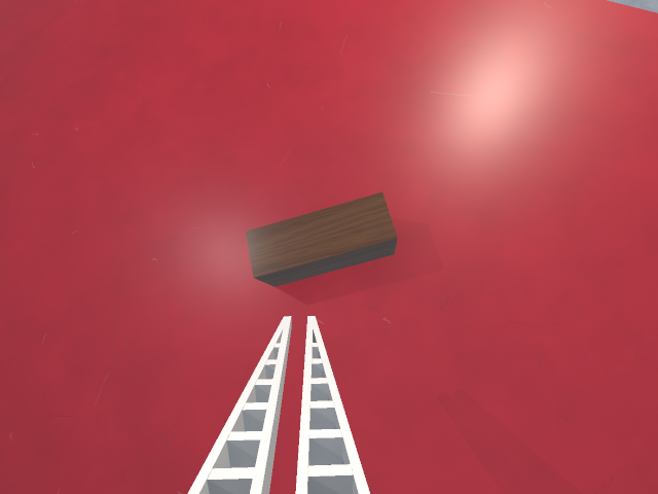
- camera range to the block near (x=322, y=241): 0.221 m
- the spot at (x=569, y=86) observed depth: 0.273 m
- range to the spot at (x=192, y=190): 0.305 m
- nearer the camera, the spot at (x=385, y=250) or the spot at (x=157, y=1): the spot at (x=385, y=250)
